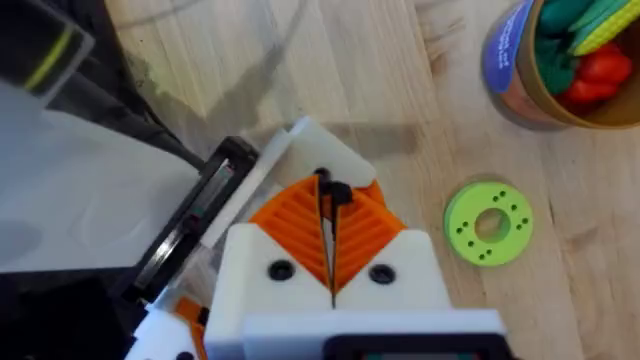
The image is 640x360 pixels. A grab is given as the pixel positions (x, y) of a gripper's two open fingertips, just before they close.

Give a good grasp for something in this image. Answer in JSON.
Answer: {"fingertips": [[482, 223], [509, 176]]}

